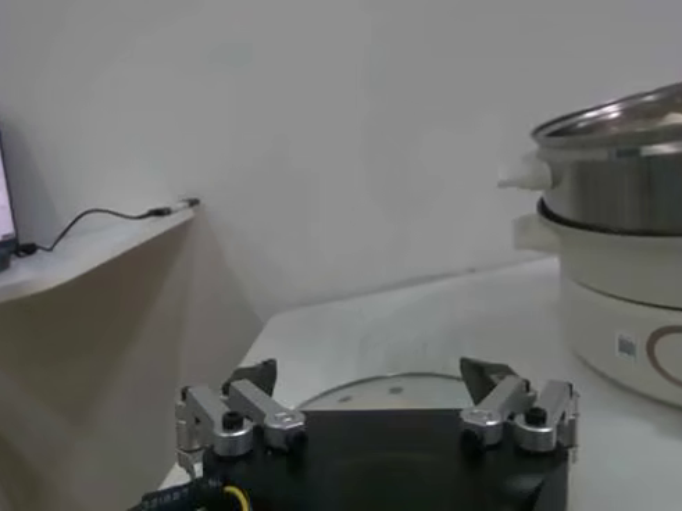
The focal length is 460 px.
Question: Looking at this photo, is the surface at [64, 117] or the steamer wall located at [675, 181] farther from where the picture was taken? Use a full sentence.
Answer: Of the surface at [64, 117] and the steamer wall located at [675, 181], the one with the larger depth is the surface at [64, 117].

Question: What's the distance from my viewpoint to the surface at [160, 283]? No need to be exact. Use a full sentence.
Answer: In camera coordinates, the surface at [160, 283] has a depth of 83 centimeters.

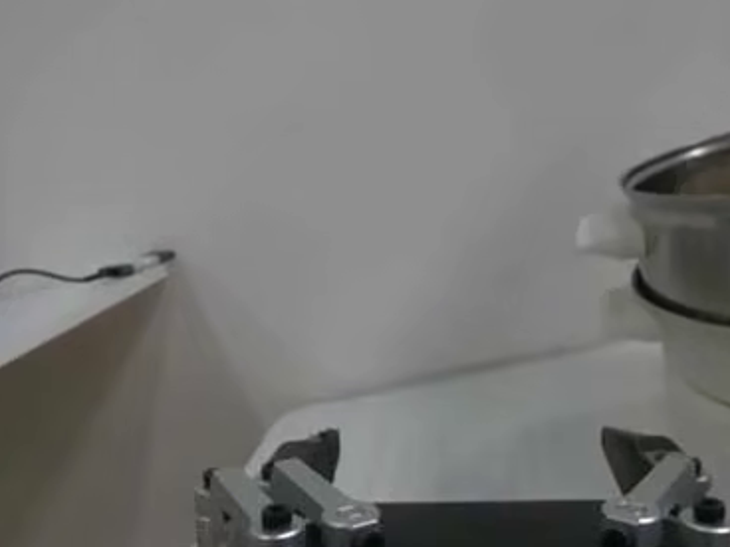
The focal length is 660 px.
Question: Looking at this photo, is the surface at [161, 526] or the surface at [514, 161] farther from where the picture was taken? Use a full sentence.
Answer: Of the surface at [161, 526] and the surface at [514, 161], the one with the larger depth is the surface at [161, 526].

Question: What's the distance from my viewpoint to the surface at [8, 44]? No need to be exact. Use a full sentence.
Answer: In camera coordinates, the surface at [8, 44] has a depth of 78 centimeters.

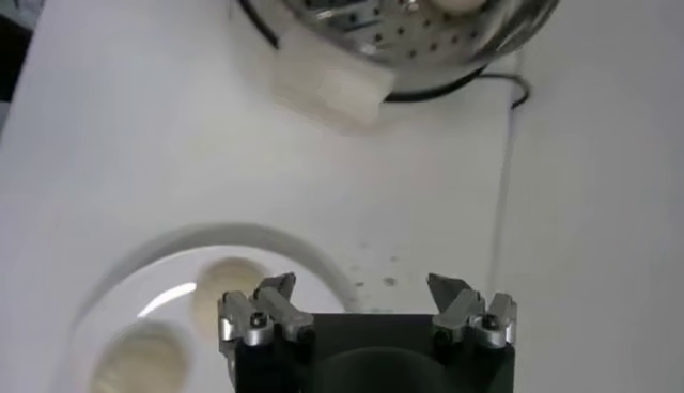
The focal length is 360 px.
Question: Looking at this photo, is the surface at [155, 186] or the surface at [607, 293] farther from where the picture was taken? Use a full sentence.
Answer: Of the surface at [155, 186] and the surface at [607, 293], the one with the larger depth is the surface at [155, 186].

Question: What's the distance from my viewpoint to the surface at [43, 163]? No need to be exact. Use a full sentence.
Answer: In camera coordinates, the surface at [43, 163] has a depth of 37 centimeters.

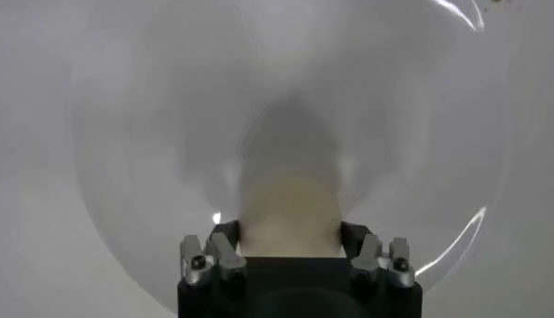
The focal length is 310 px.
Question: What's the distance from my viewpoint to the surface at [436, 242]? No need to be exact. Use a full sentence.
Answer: In camera coordinates, the surface at [436, 242] has a depth of 26 centimeters.

